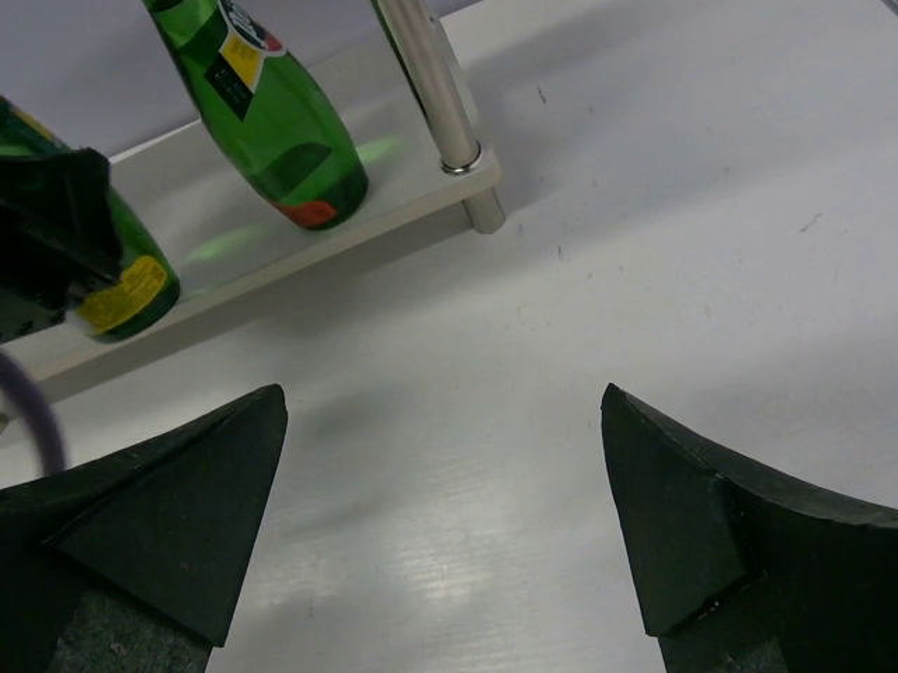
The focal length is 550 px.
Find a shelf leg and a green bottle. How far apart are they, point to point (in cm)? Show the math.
Shelf leg: pixel (410, 31), depth ≈ 26.4 cm
Green bottle: pixel (267, 112), depth ≈ 28.0 cm
Difference across the image ≈ 8.2 cm
Depth difference = 28.0 - 26.4 = 1.6 cm
Straight-line distance = √(difference across the image² + depth difference²) = √(8.2² + 1.6²) = 8.4 cm
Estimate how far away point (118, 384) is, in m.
0.45
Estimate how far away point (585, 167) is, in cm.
40.0
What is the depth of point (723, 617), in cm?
7.8
